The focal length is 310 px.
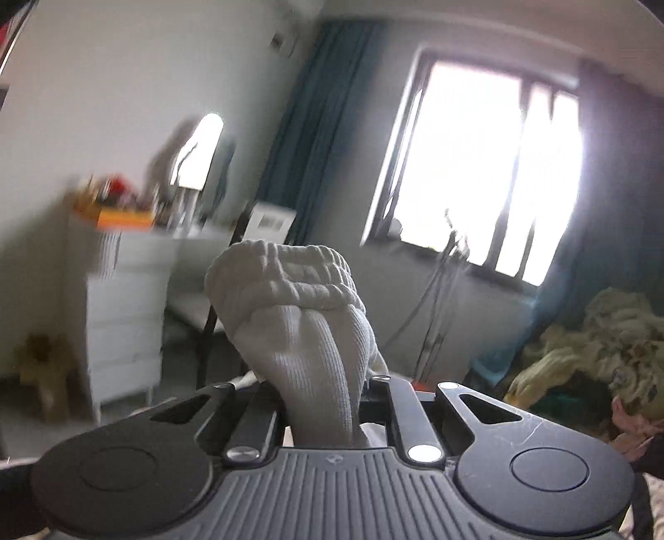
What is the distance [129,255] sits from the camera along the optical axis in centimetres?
88.8

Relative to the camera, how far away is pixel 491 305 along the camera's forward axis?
59.74 inches

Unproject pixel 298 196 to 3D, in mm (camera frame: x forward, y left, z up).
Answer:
(1864, 240, 588)

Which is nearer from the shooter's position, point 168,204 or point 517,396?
point 517,396

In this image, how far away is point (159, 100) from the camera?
41.46 inches

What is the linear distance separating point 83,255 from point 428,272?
64.22 inches

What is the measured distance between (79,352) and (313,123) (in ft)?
5.967

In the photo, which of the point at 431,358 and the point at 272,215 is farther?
the point at 431,358

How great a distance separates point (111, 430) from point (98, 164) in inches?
54.48

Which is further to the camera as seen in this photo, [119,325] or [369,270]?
[369,270]

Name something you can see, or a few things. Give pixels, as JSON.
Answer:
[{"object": "white ribbed elastic waistband", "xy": [290, 299]}]

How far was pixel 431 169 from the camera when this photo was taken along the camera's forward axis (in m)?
1.756

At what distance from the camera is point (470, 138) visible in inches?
64.42

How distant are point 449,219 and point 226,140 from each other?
1.256 meters

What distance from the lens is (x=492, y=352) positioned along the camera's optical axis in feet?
4.657

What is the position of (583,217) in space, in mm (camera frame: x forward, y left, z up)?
(1210, -1294, 388)

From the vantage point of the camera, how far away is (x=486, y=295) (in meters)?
1.530

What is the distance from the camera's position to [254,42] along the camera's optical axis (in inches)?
52.90
